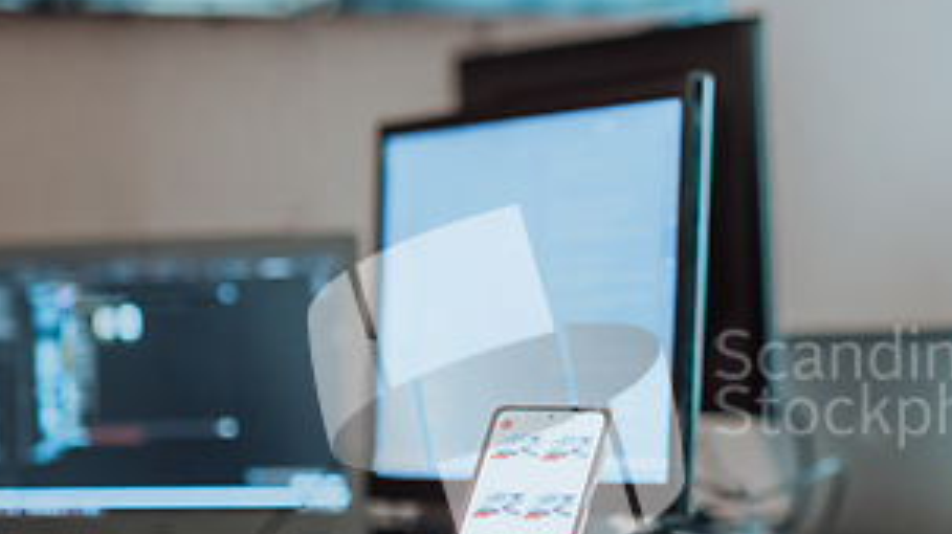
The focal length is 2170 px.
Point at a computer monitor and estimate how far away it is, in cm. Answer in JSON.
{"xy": [541, 277], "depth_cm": 174.2}
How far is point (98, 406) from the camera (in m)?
1.954
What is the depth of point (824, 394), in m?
2.171
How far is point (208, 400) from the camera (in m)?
1.943
